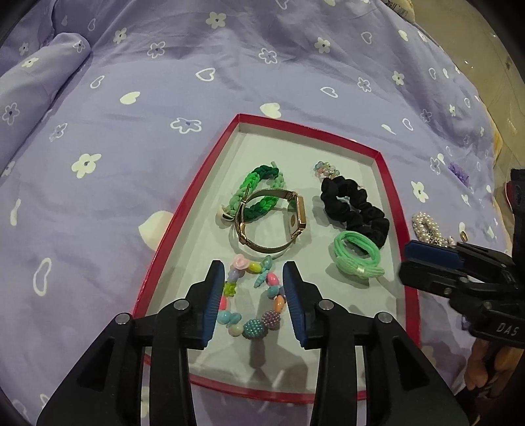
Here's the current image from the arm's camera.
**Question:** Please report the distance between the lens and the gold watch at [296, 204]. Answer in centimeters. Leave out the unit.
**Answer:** 17.0

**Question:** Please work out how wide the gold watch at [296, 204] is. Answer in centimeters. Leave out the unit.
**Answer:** 5.8

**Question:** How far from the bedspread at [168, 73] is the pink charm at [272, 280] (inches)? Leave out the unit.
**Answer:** 15.2

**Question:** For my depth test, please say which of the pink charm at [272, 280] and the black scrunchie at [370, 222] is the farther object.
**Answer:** black scrunchie

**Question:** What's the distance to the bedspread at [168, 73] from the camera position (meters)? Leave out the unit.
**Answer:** 0.285

